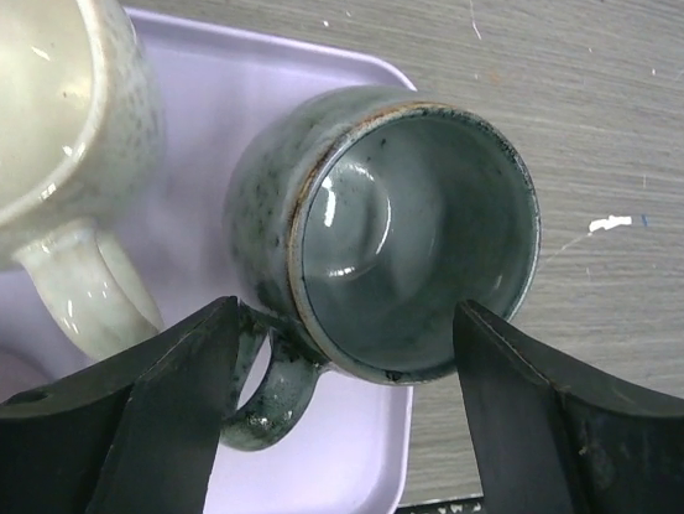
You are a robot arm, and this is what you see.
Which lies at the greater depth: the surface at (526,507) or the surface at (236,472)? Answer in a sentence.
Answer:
The surface at (236,472) is deeper.
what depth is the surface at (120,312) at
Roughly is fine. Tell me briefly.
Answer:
Roughly 12 centimeters from the viewpoint.
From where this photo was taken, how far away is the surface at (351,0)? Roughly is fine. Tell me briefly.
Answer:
About 22 centimeters from the camera.
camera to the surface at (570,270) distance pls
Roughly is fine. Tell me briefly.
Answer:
26 centimeters.
